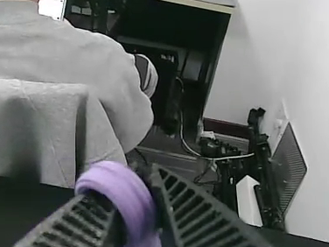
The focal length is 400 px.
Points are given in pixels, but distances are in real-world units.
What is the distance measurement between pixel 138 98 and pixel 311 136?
0.771 meters

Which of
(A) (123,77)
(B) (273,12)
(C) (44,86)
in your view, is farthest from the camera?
(B) (273,12)

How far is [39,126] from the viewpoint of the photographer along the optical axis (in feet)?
1.767

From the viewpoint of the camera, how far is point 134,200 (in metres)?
0.116

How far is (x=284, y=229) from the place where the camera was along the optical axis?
128.6cm

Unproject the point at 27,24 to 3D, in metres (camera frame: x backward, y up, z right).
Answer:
(-0.552, 0.140, -0.193)

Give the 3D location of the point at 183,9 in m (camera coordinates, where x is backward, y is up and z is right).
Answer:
(-1.786, 0.520, 0.086)

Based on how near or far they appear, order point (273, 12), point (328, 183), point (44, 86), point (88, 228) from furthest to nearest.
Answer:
point (273, 12)
point (328, 183)
point (44, 86)
point (88, 228)

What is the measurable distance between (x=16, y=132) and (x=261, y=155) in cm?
124.3

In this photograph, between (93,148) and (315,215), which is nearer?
(93,148)

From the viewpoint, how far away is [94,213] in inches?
4.27

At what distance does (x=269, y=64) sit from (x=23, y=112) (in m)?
1.464

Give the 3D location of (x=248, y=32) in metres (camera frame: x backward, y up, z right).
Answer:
(-1.762, 0.409, 0.377)

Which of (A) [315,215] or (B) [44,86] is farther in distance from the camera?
(A) [315,215]

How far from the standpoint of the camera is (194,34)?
73.42 inches

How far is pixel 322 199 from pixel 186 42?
1.040m

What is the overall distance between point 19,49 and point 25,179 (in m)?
0.192

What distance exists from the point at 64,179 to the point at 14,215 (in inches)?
3.33

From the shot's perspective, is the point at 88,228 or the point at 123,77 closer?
the point at 88,228

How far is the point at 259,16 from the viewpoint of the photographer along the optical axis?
67.50 inches

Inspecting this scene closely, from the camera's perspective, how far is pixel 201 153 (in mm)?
1892

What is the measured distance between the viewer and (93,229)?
10.3 centimetres

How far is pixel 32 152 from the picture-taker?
572mm
